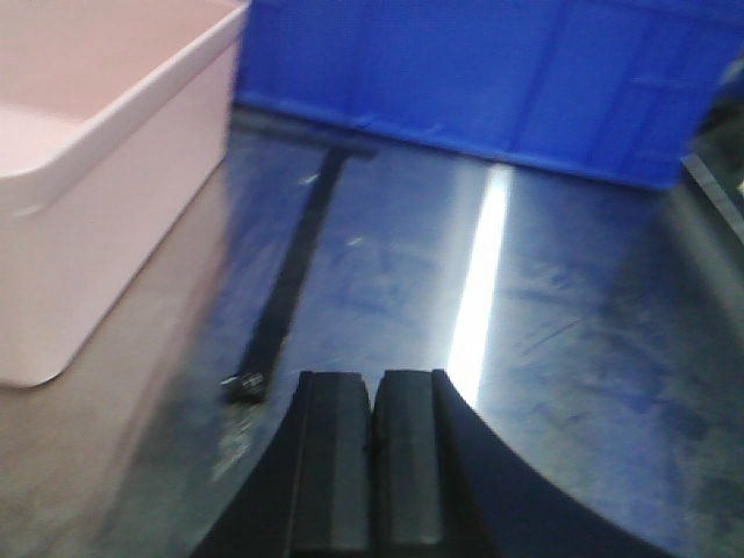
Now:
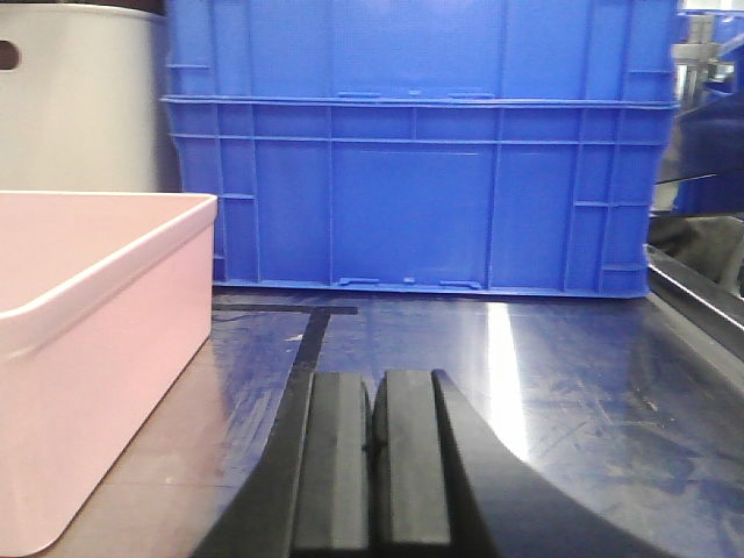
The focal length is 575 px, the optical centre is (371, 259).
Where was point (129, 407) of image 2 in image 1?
[136, 244]
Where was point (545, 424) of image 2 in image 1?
[534, 321]
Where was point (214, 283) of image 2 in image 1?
[232, 98]
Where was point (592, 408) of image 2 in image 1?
[583, 309]
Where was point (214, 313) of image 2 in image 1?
[227, 135]
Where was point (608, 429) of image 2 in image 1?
[593, 335]
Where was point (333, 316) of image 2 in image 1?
[348, 160]
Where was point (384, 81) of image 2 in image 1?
out of view
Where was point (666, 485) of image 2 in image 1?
[633, 401]
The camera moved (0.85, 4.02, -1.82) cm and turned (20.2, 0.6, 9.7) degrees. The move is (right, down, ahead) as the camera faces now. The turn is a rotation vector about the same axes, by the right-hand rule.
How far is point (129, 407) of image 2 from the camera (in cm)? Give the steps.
Match in image 1: (136, 244)
Lens distortion: small
With the camera's turn undone = (136, 244) rotated by (-20.2, -0.6, -9.7) degrees = (131, 498)
Disparity in y = 498 - 407 = 91 px
Pixels from centre = 498 - 259 = 239 px
Depth = (focal length × move down - pixels from centre × move ahead) / disparity = (575 × 4.02 - 239 × (-1.82)) / 91 = (2311.5 - (-434.98)) / 91 = 2746.48 / 91 = 30.2 cm
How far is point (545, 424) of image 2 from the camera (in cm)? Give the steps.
Match in image 1: (534, 321)
Lens distortion: small
With the camera's turn undone = (534, 321) rotated by (-20.2, -0.6, -9.7) degrees = (570, 510)
Disparity in y = 510 - 424 = 86 px
Pixels from centre = 510 - 259 = 251 px
Depth = (focal length × move down - pixels from centre × move ahead) / disparity = (575 × 4.02 - 251 × (-1.82)) / 86 = (2311.5 - (-456.82)) / 86 = 2768.32 / 86 = 32.2 cm
